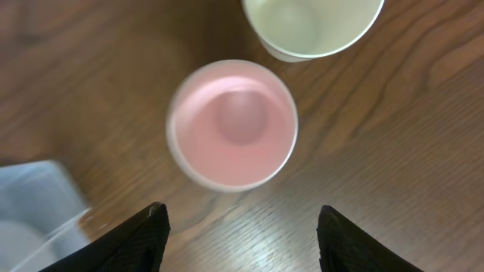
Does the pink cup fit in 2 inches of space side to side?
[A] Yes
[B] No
B
